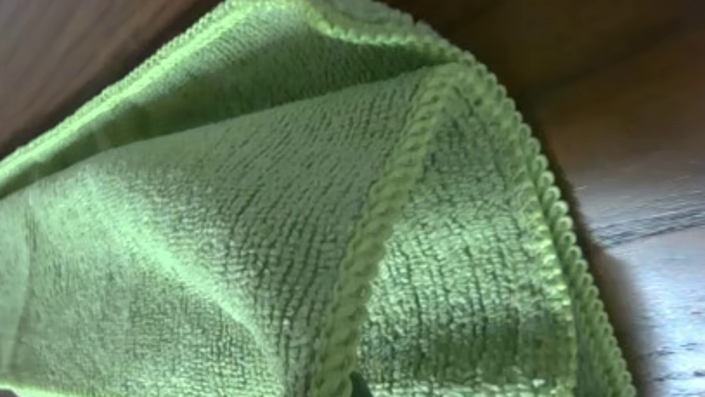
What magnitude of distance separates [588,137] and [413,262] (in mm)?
40

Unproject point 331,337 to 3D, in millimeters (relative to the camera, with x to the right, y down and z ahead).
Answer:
(-3, 20, 79)

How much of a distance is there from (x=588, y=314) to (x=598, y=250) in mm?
12

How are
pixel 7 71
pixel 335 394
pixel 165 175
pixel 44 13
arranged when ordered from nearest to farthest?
pixel 335 394
pixel 165 175
pixel 44 13
pixel 7 71

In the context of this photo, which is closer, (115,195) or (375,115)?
(375,115)

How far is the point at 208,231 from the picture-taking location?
4.27 inches

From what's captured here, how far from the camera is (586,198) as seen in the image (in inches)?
4.04

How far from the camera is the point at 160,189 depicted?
0.127 meters

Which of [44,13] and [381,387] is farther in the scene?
[44,13]

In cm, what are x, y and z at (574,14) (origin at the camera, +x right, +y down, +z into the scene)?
(3.5, -2.9, 9.2)

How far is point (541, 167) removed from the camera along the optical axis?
0.338 ft

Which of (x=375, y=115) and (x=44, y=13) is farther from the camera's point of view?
(x=44, y=13)

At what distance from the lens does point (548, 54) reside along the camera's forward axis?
3.82 inches

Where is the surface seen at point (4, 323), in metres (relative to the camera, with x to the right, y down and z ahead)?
(-0.133, 0.048, 0.206)

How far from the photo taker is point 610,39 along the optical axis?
91 millimetres

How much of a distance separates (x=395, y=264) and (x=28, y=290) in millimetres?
149

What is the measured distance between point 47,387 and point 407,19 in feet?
0.577

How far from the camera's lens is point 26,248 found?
19.4 cm

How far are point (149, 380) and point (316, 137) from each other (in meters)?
0.097

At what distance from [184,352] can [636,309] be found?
0.355 ft

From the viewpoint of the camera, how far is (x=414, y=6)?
107 mm

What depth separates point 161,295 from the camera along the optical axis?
0.492ft

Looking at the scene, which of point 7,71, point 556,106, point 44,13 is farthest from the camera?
point 7,71
